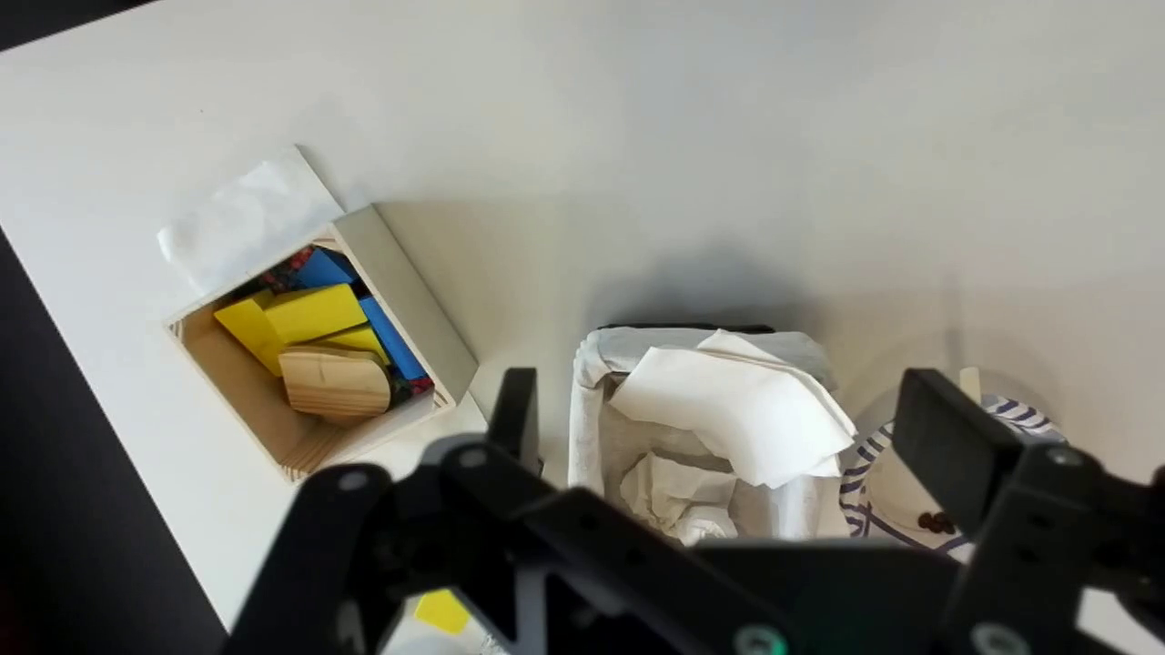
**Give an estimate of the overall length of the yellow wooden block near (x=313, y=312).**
It's 5.9cm long.

